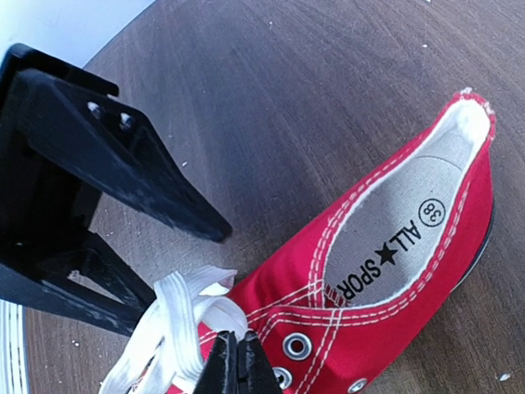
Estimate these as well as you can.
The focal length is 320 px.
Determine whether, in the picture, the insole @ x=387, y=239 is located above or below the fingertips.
above
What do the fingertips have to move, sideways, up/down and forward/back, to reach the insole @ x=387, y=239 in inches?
2.7in to the right, 0.3in up, 1.8in forward
